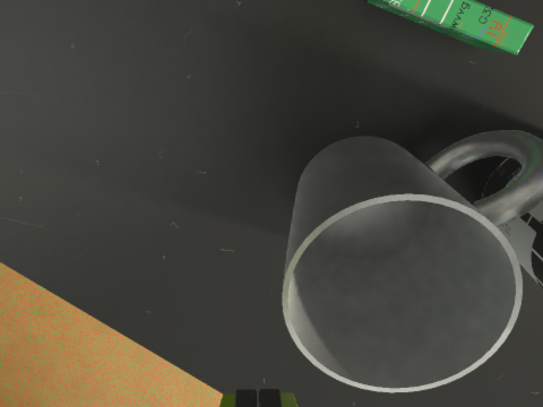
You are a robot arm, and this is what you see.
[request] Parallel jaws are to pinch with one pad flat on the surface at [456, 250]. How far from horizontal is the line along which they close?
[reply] 3°
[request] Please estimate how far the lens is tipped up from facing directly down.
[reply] 22°
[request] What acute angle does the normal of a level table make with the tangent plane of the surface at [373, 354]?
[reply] 3°
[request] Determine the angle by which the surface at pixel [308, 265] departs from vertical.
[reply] 4°
